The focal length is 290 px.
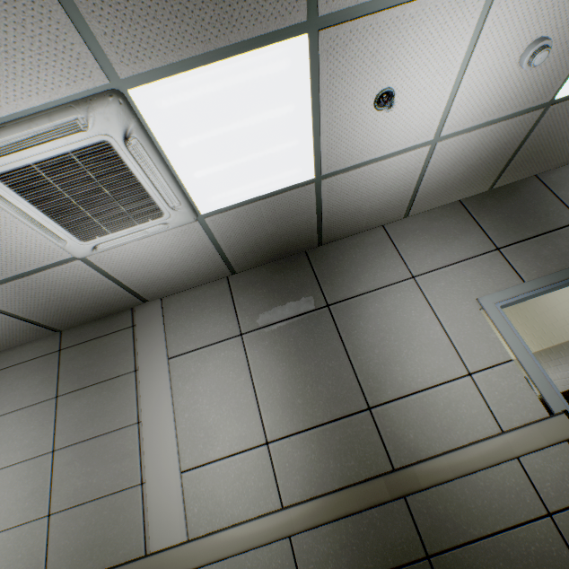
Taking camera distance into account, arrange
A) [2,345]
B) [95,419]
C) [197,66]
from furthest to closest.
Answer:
[2,345] > [95,419] > [197,66]

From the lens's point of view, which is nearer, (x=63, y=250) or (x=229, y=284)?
(x=63, y=250)

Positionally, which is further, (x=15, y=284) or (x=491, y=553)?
(x=15, y=284)

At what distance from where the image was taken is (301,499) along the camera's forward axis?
2243 mm

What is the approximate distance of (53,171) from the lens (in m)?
1.61

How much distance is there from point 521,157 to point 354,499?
351 cm

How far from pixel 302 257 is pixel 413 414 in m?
1.82

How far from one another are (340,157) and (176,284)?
6.64 ft

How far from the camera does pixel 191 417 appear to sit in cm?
261

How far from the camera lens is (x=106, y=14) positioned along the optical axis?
3.89 feet

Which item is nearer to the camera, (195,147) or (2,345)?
(195,147)

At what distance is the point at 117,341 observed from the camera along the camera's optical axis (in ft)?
9.94

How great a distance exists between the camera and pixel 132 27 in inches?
48.9

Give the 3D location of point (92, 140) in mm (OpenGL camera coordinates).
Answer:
(-1016, 764, -1529)

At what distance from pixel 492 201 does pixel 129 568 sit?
4733 millimetres

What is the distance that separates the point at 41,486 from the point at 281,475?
212cm

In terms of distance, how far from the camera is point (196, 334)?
2.95 m

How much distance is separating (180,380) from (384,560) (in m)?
2.13

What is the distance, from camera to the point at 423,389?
2466mm

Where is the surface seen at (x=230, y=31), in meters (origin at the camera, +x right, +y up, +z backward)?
(-0.25, 1.18, -1.35)

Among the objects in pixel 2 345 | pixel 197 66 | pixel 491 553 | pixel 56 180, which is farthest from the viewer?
pixel 2 345

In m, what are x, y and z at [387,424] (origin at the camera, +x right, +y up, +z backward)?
(0.86, -1.16, -2.39)

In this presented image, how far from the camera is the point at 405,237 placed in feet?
10.3
